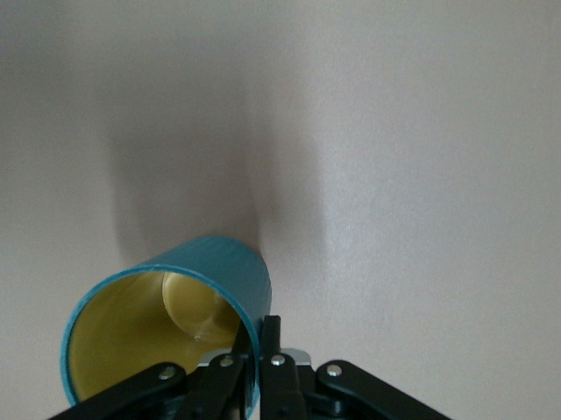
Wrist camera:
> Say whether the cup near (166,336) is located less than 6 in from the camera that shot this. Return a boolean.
False
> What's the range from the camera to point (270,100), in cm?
21.1 cm, roughly.
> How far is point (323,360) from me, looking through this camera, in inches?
It's about 9.3 in away.
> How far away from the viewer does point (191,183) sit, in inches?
Close to 8.6 in.
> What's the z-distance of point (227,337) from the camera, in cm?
Maybe 21.3 cm.
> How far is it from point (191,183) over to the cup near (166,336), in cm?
approx 9.5 cm
